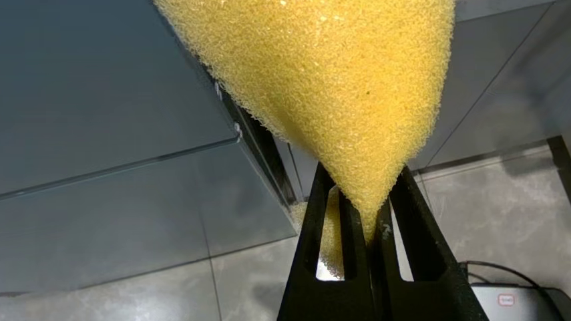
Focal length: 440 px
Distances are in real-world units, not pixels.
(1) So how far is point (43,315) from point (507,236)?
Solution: 46.4 in
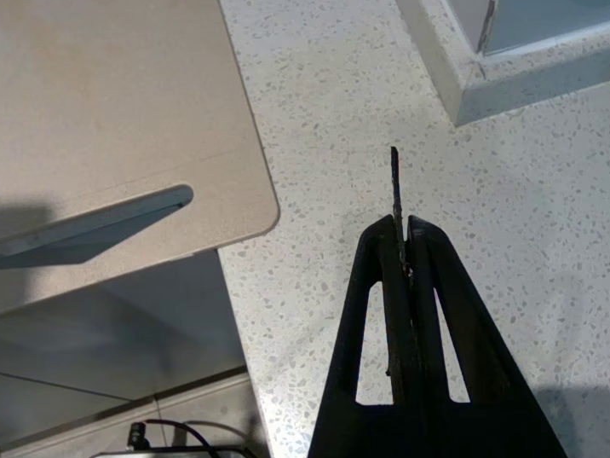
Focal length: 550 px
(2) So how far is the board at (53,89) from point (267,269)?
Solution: 7.3 in
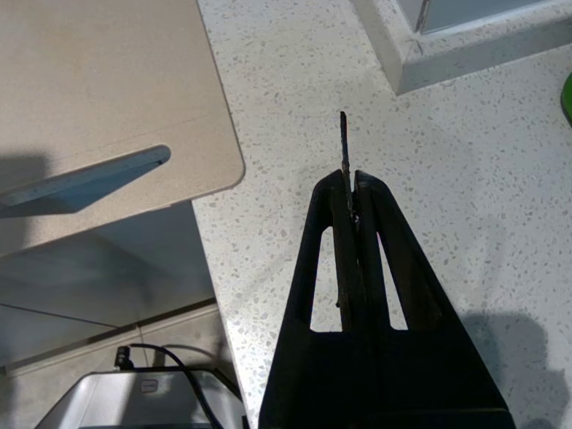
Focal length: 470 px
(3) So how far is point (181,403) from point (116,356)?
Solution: 8.6 in
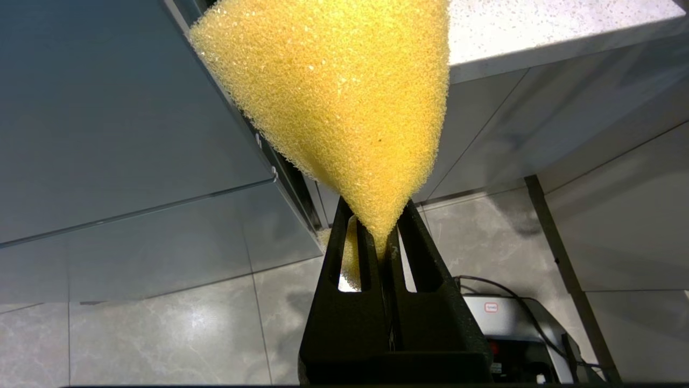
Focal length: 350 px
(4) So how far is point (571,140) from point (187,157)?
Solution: 29.8 in
